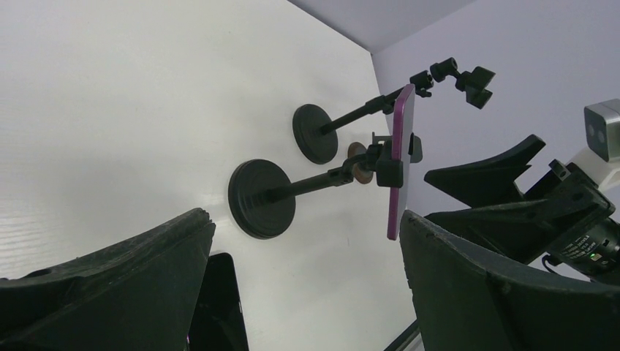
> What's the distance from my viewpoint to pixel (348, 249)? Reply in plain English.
The distance between the lens and pixel (348, 249) is 58.6cm.
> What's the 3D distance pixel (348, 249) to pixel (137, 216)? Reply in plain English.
Between pixel (348, 249) and pixel (137, 216), the distance is 37.3cm.
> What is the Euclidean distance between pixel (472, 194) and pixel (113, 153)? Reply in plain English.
Pixel (472, 194) and pixel (113, 153) are 38.3cm apart.
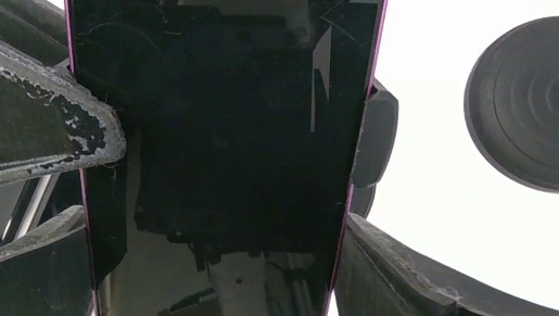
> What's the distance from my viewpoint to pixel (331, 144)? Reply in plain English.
The distance between the lens and pixel (331, 144) is 11.6cm.
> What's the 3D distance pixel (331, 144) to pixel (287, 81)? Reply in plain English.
Between pixel (331, 144) and pixel (287, 81), the distance is 1.9cm.
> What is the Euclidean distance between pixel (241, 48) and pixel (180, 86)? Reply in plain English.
Pixel (241, 48) and pixel (180, 86) are 1.7cm apart.
